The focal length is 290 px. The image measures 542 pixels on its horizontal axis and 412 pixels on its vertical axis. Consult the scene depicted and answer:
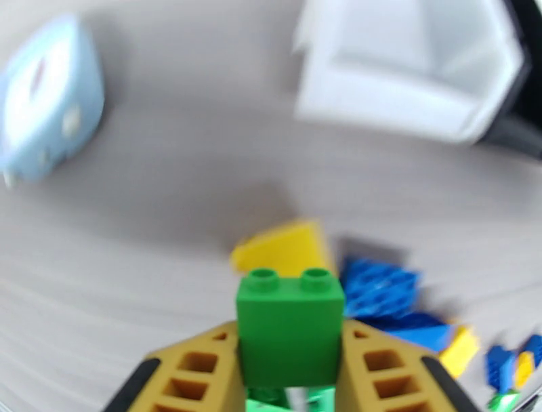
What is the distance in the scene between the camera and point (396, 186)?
0.17m

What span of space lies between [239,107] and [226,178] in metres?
0.04

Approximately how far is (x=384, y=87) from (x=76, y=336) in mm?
251

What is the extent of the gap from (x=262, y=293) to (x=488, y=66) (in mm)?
171

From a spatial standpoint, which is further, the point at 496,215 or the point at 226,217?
the point at 496,215

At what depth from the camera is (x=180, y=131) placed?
0.15 m

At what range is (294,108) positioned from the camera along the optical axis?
16.2 cm

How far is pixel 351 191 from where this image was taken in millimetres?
166

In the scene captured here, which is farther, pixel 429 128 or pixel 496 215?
pixel 496 215

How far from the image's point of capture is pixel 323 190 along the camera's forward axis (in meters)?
0.16

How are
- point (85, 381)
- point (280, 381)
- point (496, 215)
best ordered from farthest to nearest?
point (496, 215) > point (85, 381) > point (280, 381)

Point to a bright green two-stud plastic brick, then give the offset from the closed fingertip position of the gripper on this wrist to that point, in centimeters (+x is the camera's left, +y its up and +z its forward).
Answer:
(288,325), offset (0.1, 1.3, -1.8)

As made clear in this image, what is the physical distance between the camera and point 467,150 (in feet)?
0.59

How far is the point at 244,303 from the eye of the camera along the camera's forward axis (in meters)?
0.07

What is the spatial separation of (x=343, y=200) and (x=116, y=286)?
5.92 inches

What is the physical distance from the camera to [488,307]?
186 millimetres

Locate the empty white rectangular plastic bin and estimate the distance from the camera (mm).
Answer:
(379, 112), 134 mm

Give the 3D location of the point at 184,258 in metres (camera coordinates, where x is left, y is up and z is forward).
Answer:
(0.057, -0.035, 0.152)

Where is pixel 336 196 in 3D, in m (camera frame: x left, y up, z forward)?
(-0.031, 0.000, 0.165)
